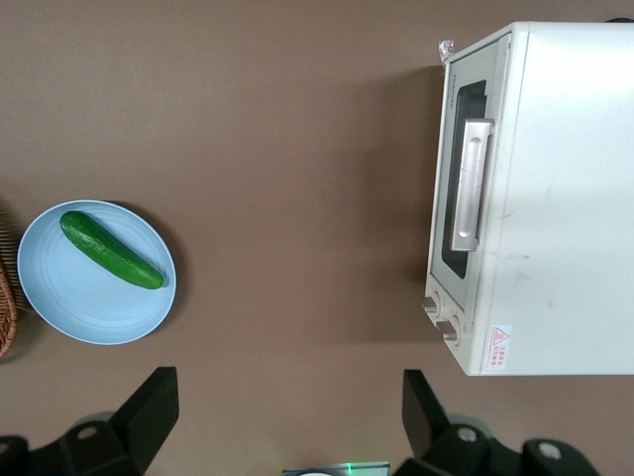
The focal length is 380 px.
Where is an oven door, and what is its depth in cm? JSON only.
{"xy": [465, 193], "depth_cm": 38.4}
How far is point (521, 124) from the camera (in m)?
0.349
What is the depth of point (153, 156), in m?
0.542
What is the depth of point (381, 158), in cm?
55.9
